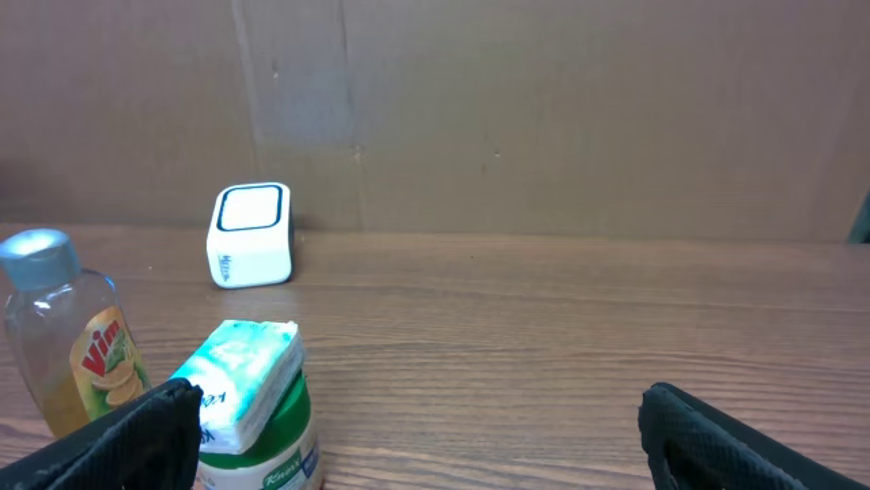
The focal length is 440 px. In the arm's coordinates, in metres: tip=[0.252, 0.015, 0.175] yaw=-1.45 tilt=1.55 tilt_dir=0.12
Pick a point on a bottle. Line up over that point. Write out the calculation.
Bottle: at (71, 340)
Where the gripper would land: below the image
Error right in the image ≈ -0.210 m
Error up in the image ≈ 0.130 m
Image right, in the arm's axes = (cos(yaw), sin(yaw)) = (cos(-1.45), sin(-1.45)) = (0.121, -0.993)
Image up, in the arm's axes = (-sin(yaw), cos(yaw)) = (0.993, 0.121)
Move = error right × image right + error up × image up = -0.210 × (0.121, -0.993) + 0.130 × (0.993, 0.121) = (0.104, 0.224) m
New position = tip + move = (0.252, 0.015) + (0.104, 0.224) = (0.356, 0.239) m
Length of the move = √(0.104² + 0.224²) = 0.247 m
Lined up before moving (within 0.02 m)? 0.247 ≥ 0.02, so no
